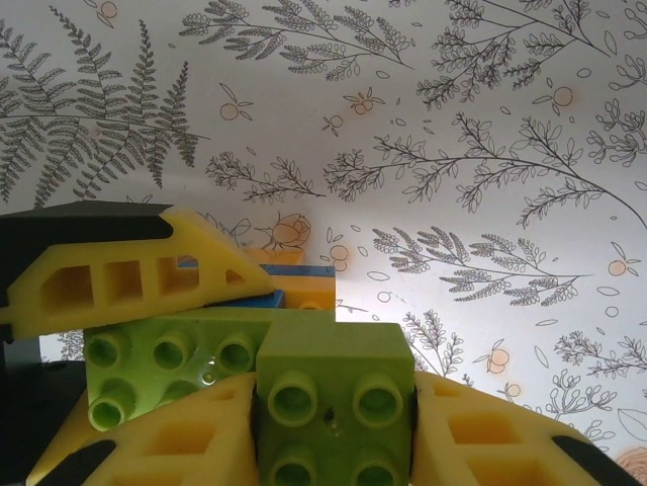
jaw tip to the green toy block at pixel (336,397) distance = 1.6 cm
